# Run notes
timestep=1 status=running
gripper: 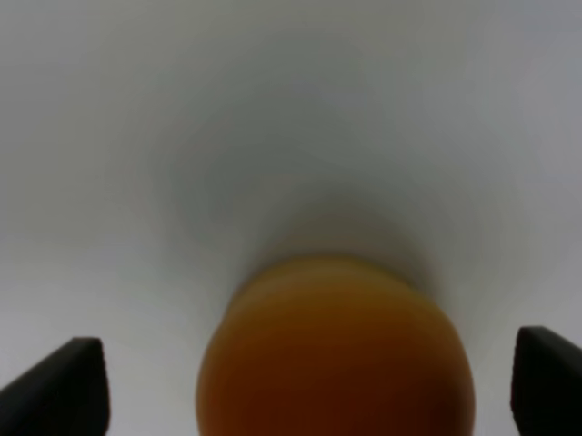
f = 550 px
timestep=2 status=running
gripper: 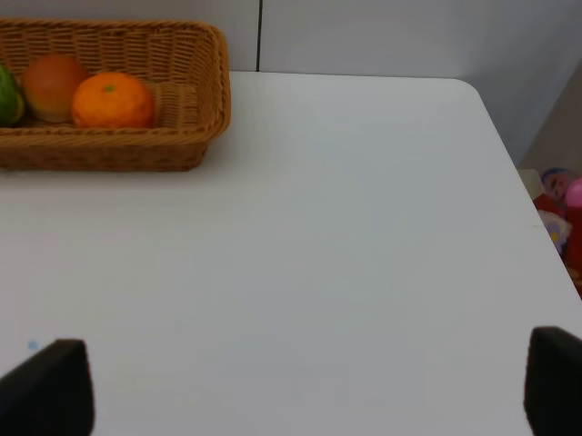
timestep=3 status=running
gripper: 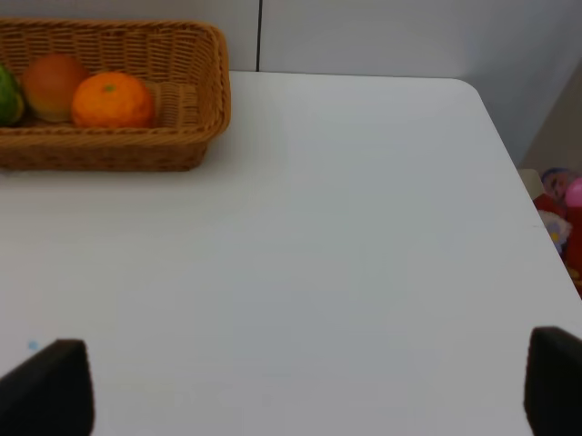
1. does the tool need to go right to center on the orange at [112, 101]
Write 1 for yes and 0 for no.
0
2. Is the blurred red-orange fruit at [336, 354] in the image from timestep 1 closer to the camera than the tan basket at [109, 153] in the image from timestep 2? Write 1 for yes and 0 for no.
1
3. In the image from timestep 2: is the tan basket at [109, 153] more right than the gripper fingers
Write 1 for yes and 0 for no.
0
